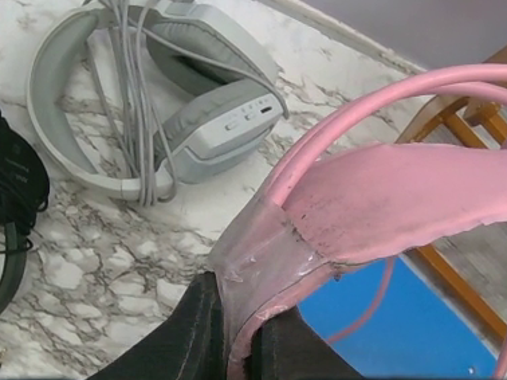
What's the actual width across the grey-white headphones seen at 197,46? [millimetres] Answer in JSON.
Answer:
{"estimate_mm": 181}
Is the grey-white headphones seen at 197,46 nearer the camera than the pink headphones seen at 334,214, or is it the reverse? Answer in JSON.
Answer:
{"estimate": "pink headphones"}
